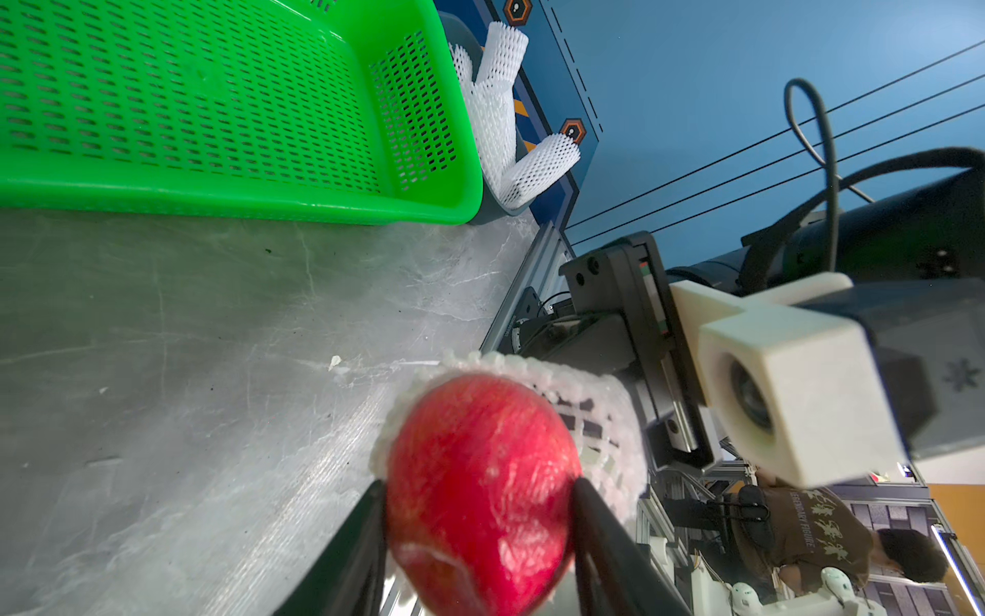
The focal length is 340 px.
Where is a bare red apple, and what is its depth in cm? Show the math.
Pixel: (484, 467)
Opposite edges: (387, 495), (570, 495)
Apparent span = 570 - 387 = 183 px
True span: about 4.5 cm
Distance = focal length * true span / apparent span = 340 * 4.5 / 183 = 8.4 cm
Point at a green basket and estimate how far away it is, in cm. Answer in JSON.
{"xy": [289, 110], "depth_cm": 29.6}
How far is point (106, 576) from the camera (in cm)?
16.3
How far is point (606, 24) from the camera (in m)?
0.51
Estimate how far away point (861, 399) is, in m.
0.07
